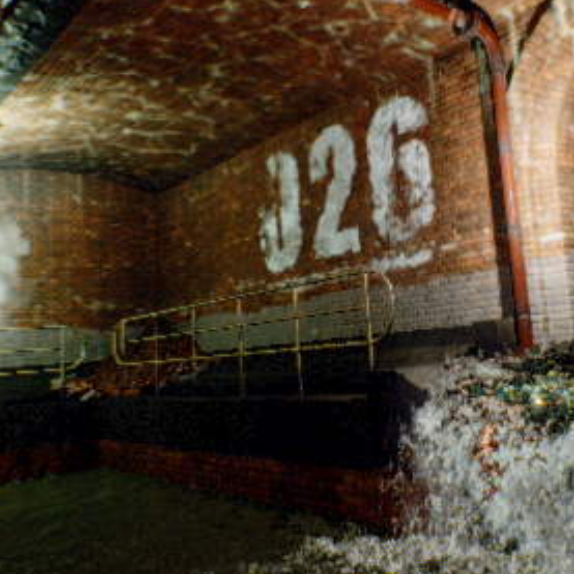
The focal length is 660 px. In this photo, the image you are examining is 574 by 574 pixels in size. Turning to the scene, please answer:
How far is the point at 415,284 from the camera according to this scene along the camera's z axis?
919 cm

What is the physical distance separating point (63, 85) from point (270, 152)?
368 centimetres

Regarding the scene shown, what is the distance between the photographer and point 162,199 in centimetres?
1590

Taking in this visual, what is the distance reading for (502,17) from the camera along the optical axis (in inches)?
309

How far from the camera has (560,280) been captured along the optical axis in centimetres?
734

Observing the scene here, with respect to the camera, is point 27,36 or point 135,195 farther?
point 135,195

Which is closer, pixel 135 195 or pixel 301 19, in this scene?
pixel 301 19

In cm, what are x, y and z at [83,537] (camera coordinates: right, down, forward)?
(-335, 426, 1224)

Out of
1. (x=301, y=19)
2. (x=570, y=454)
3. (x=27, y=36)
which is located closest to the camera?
(x=570, y=454)

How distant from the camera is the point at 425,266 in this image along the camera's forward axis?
9.03m

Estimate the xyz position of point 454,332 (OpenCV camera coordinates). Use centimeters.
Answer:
(224, 58, 847)

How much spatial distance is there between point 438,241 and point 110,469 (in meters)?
7.03

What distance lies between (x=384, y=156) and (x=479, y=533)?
585 centimetres

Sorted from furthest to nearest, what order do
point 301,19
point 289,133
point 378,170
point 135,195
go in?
point 135,195, point 289,133, point 378,170, point 301,19

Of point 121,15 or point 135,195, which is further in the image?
point 135,195

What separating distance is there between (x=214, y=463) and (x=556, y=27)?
22.9 feet

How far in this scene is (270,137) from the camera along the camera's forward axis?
40.0 ft

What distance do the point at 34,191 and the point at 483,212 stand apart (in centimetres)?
1010

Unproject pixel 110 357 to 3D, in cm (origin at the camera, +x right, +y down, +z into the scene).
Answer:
(-362, 145, 1496)

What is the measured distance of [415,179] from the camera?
9199 mm

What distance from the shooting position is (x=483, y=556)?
18.0 ft

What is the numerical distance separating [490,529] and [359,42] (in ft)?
21.1

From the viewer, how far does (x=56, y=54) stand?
8807 mm
